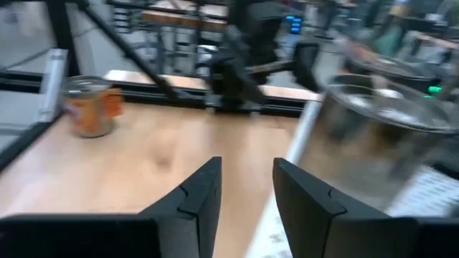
What's the distance from my viewpoint to the can @ (93, 122)? Answer in millimeters.
401 millimetres
Across, is the can @ (93, 122) bigger than 80 millimetres? (yes/no)
no
Length of the can @ (93, 122) (longest side)? Answer in millimeters.
110 millimetres
